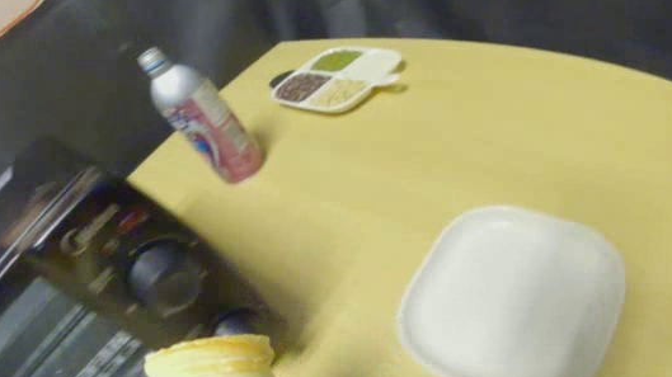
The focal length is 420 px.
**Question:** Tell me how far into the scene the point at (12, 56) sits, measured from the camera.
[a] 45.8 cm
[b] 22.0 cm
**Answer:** [a]

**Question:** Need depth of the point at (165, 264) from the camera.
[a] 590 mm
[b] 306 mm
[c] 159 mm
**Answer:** [c]

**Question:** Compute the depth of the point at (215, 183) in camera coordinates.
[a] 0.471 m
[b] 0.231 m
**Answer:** [a]

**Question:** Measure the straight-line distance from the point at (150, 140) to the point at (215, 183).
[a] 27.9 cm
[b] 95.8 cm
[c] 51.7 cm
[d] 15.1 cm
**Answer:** [a]

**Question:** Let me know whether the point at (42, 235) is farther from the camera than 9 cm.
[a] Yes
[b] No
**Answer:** [a]

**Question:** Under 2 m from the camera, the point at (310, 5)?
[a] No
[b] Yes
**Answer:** [b]

